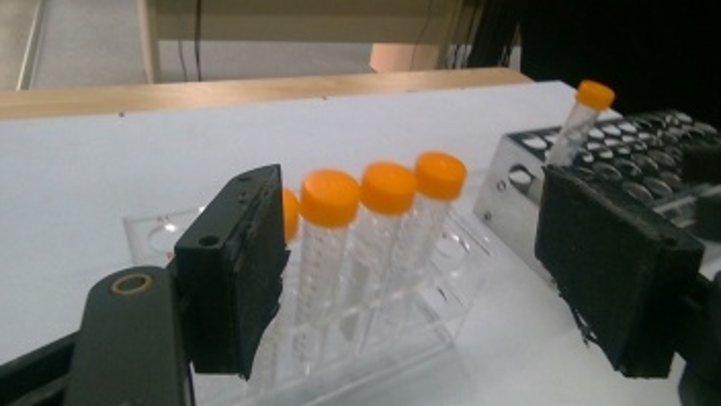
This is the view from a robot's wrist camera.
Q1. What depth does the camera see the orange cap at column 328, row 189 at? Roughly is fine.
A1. ~15 cm

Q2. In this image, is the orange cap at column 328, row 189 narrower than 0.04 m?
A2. yes

